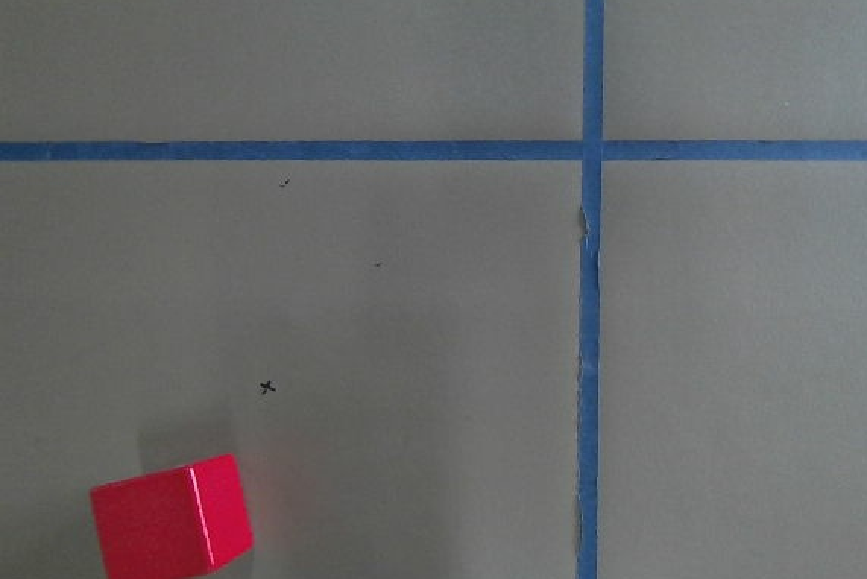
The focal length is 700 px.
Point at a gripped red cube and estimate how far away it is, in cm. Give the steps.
Pixel: (173, 523)
Edge pixels: (159, 472), (185, 578)
Size in pixels = √((185 − 159)² + (578 − 472)²) = 109 px
Real size ≈ 4.9 cm
Depth = focal length × real size / size in pixels = 700 × 4.9 / 109 = 31.5 cm
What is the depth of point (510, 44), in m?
0.36
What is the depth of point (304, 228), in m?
0.36
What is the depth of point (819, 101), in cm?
35.6
